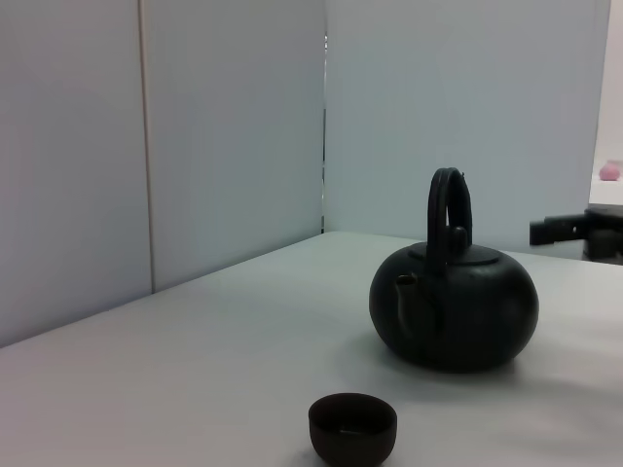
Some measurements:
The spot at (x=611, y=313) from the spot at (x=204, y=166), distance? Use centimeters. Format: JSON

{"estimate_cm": 47.5}

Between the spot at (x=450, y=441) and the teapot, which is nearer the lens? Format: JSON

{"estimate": "spot at (x=450, y=441)"}

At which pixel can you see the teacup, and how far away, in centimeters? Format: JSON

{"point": [352, 426], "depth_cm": 35.9}

